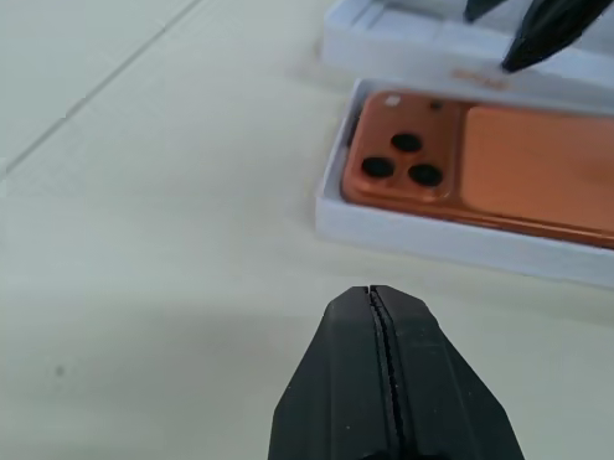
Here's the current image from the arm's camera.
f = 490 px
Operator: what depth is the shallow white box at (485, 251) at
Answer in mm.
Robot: about 184 mm
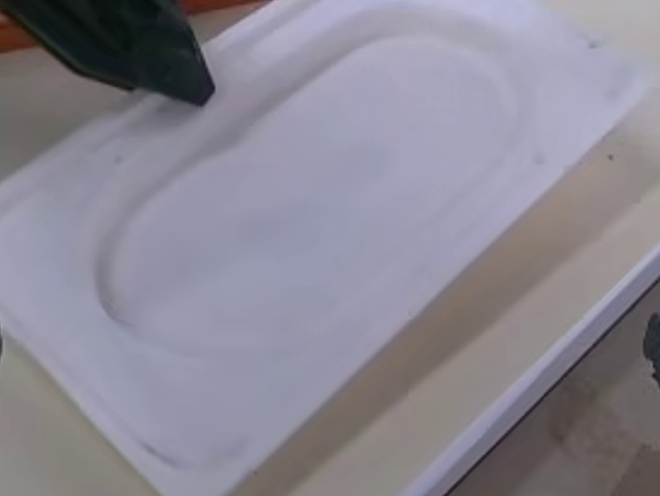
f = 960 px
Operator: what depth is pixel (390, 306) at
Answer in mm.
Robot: about 231 mm
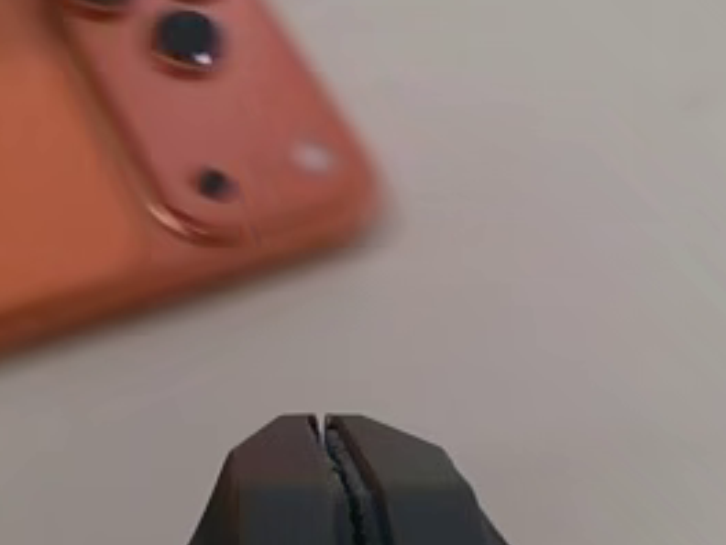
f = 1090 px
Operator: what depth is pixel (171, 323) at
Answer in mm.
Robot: about 204 mm
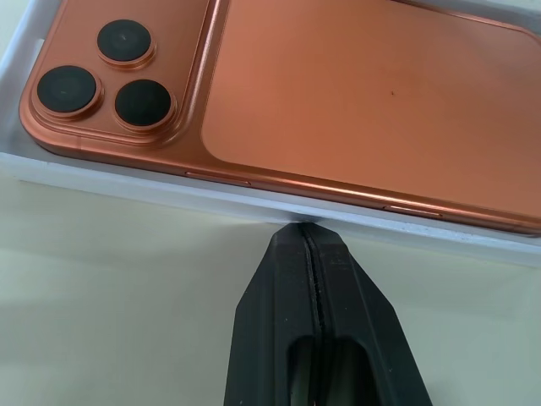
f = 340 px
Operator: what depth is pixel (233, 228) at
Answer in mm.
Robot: about 101 mm
